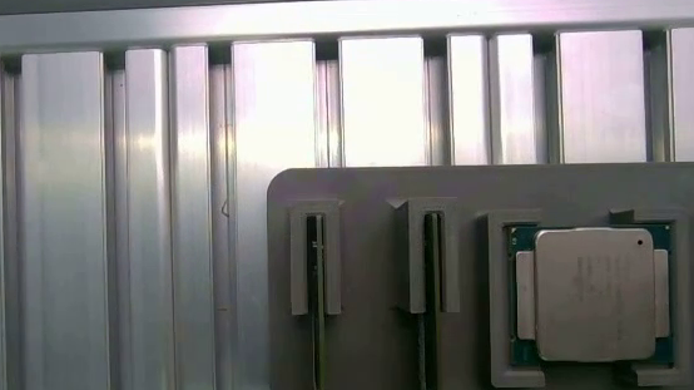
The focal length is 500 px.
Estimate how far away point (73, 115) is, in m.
0.184
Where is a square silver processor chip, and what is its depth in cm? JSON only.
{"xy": [595, 317], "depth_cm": 15.5}
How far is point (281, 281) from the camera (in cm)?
17.0
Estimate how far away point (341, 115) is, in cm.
18.1
